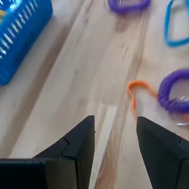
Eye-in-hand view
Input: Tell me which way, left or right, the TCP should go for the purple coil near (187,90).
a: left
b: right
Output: b
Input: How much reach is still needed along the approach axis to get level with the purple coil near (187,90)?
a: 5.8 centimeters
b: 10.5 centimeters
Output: a
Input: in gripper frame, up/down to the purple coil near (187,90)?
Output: up 0.4 centimeters
